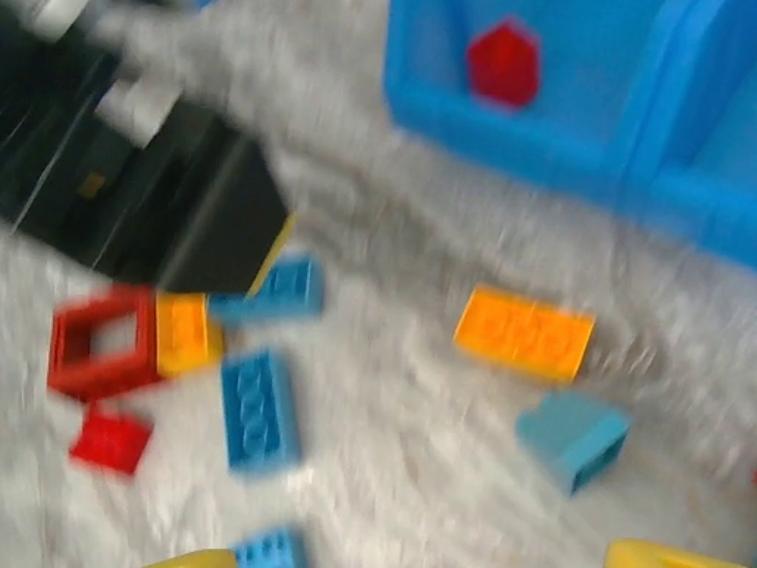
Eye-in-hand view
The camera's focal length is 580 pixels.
If the picture were reflected across its vertical centre line, is the long blue lego near 262,440 then to the right or left of the light blue lego near 576,433?
=> right
Turn the image a quarter turn counterclockwise. Which of the light blue lego near 576,433 or the small red lego near 504,55 would then be further left?
=> the small red lego
Which half, top or bottom, does the long blue lego near 262,440 occupy after the frame is given a three-quarter turn anticlockwise?
=> top
If objects in the photo were listed from top to bottom, which of the long blue lego near 262,440 or the small red lego near 504,55 would come later?
=> the long blue lego
If the camera may only move in a straight line, which of the small red lego near 504,55 or the light blue lego near 576,433 is the longer trip to bump?
=> the small red lego
If a ripple spread out evenly in all directions from the camera, which object would it pass first, the small red lego near 504,55 or the light blue lego near 576,433?
=> the light blue lego
